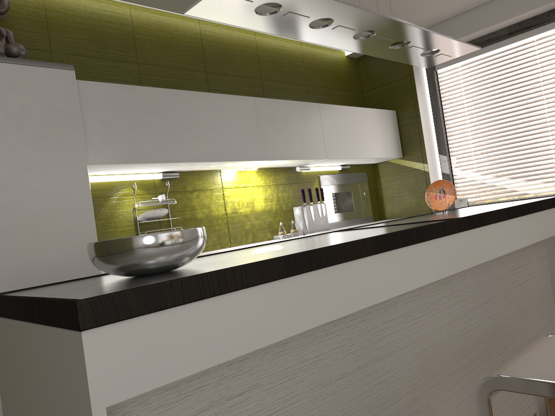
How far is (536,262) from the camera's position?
2.85 metres

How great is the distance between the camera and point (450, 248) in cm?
175

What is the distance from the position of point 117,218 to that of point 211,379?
179 cm

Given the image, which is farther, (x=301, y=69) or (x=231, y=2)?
(x=301, y=69)

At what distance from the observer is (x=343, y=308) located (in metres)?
1.31

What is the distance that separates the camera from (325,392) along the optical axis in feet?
4.98

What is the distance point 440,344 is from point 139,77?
231 centimetres

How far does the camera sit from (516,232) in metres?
2.18

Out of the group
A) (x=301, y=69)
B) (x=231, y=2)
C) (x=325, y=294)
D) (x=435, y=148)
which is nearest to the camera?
(x=325, y=294)

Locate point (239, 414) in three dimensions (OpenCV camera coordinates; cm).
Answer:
(-10, 55, 129)

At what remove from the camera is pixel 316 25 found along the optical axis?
12.1 ft

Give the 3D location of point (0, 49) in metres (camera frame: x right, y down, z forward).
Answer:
(-1.28, -0.73, 2.22)

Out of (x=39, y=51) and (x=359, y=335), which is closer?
(x=359, y=335)

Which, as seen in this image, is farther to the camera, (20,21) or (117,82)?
(117,82)

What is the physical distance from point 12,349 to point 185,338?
0.51m

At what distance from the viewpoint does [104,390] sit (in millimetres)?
850

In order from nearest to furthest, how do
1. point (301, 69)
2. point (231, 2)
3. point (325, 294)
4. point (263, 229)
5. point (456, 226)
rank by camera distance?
point (325, 294) < point (231, 2) < point (456, 226) < point (263, 229) < point (301, 69)

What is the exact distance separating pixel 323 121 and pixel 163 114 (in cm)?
138

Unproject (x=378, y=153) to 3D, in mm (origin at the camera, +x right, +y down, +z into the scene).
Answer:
(858, -470, 4104)

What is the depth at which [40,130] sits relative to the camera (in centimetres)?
213

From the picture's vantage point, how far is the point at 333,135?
3724mm

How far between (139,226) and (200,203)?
0.47 meters

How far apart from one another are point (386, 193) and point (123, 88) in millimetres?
2753
